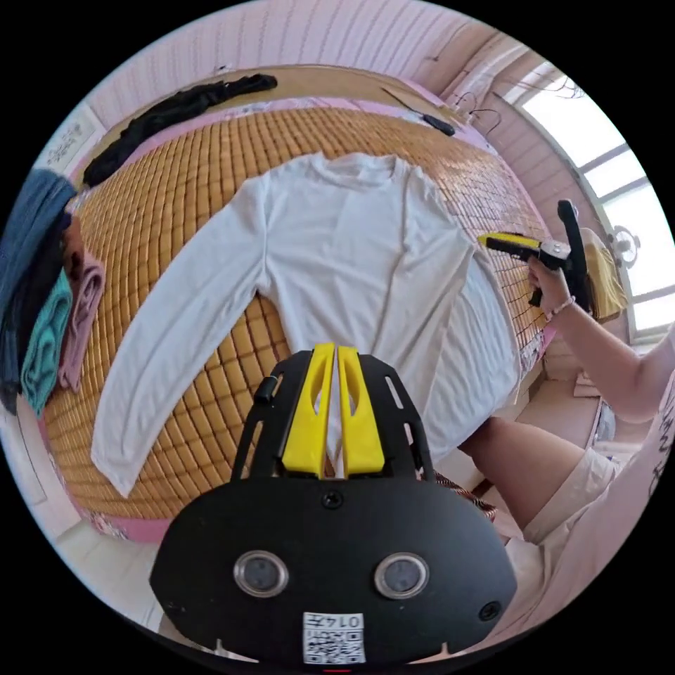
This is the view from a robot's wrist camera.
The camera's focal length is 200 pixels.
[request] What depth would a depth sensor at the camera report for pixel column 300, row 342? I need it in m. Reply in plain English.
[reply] Estimated at 0.28 m.
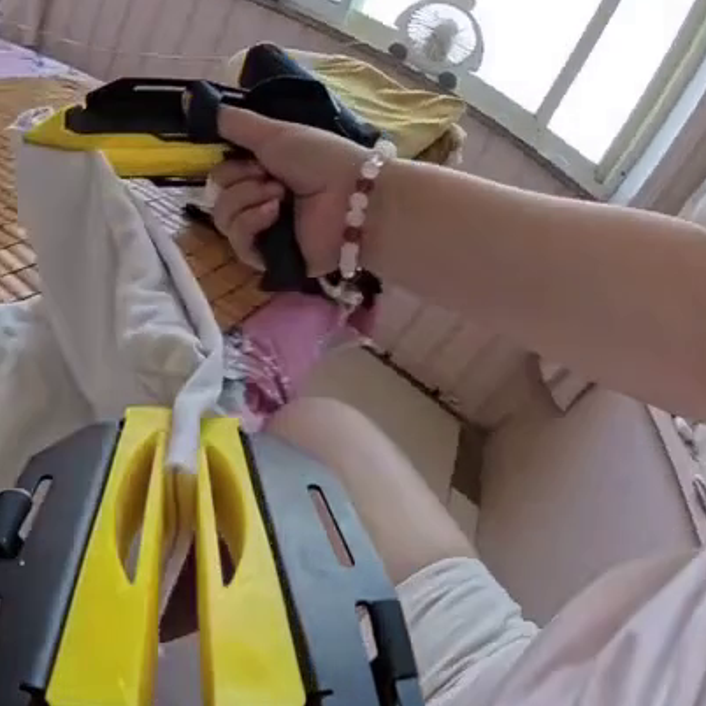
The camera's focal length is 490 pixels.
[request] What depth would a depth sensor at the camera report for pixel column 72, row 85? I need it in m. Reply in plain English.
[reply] Estimated at 1.08 m.
